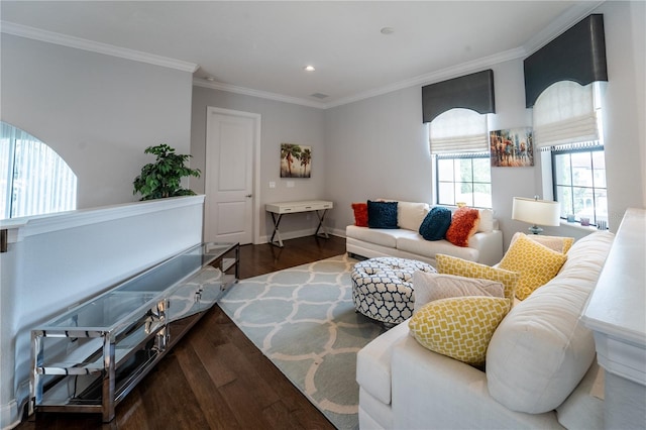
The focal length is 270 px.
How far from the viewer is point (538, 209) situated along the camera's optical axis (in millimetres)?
2543

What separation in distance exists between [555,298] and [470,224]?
8.16 feet

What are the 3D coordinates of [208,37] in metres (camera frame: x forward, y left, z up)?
(3.01, 1.28, 1.98)

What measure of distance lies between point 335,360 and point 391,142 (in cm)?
384

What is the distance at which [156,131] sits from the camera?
3.50 metres

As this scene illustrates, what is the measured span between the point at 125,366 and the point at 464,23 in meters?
4.12

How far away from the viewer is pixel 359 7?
247 centimetres

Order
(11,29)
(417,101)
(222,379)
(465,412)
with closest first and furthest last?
(465,412)
(222,379)
(11,29)
(417,101)

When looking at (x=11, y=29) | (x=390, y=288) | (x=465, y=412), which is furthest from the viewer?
(x=11, y=29)

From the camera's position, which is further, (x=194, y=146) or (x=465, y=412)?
(x=194, y=146)

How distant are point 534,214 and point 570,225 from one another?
61 centimetres

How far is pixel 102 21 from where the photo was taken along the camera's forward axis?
2.70m

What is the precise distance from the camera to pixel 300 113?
18.2ft

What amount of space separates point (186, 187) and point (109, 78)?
151 cm

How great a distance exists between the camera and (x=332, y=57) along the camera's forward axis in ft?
11.5

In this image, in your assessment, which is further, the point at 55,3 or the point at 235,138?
the point at 235,138

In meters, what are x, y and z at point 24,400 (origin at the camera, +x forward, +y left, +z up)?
(1.45, 1.61, -1.00)

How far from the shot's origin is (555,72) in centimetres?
276

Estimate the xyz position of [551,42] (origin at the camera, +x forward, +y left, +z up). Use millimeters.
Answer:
(2807, -2387, 1797)

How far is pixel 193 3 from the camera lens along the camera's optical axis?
2418 mm

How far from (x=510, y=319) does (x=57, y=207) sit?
4.20m

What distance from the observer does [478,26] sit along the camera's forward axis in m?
2.81

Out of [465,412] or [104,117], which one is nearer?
[465,412]
